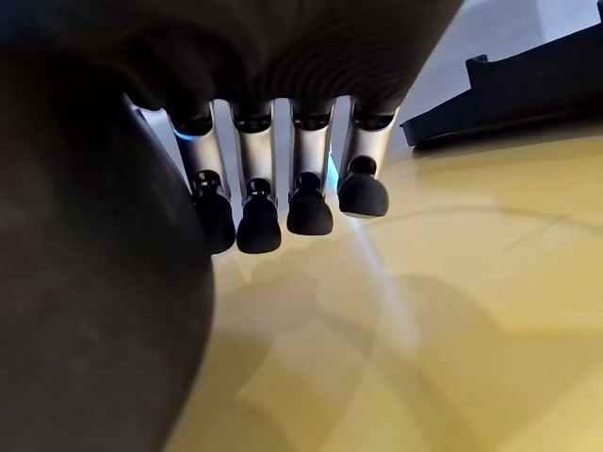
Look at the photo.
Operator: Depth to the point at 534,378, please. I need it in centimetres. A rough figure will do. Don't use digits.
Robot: Eight centimetres
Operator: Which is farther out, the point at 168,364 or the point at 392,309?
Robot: The point at 392,309
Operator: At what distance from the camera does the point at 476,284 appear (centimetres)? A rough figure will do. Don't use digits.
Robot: Eleven centimetres
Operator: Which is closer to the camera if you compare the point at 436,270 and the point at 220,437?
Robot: The point at 220,437
